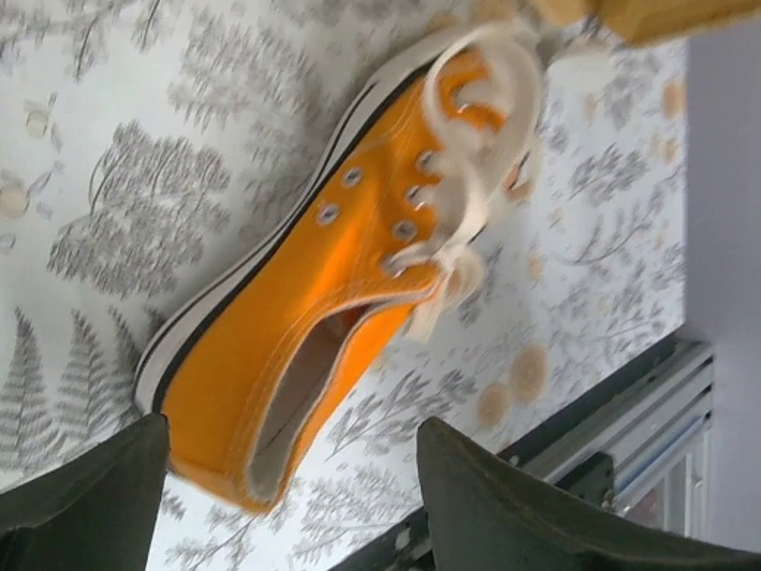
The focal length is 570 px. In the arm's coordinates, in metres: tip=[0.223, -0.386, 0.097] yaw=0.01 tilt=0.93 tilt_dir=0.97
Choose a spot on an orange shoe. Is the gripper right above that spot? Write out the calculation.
Orange shoe: pixel (257, 361)
Going straight down, the gripper lands at: (230, 404)
Error right in the picture ≈ 0.011 m
Error up in the picture ≈ 0.012 m
Picture right, in the arm's axes = (cos(yaw), sin(yaw)) = (cos(0.01), sin(0.01)) = (1.000, 0.010)
Picture up, in the arm's axes = (-sin(yaw), cos(yaw)) = (-0.010, 1.000)
Move = error right · picture right + error up · picture up = 0.011 · (1.000, 0.010) + 0.012 · (-0.010, 1.000) = (0.011, 0.012) m
Target = tip + move = (0.223, -0.386) + (0.011, 0.012) = (0.234, -0.374) m
Length of the move = √(0.011² + 0.012²) = 0.016 m
Lined up (within 0.02 m)? 0.016 < 0.02, so yes
